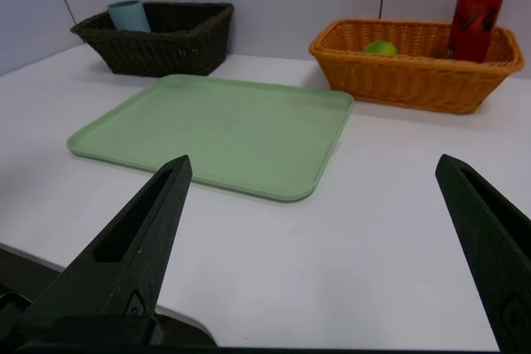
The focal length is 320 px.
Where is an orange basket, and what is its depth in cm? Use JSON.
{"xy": [414, 80], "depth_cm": 45.6}
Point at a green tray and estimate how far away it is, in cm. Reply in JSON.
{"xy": [255, 131], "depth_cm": 47.2}
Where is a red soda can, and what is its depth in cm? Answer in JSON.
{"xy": [469, 52], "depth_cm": 45.9}
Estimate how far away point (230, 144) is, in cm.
44.8
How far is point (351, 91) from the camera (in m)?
0.522
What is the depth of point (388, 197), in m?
0.355
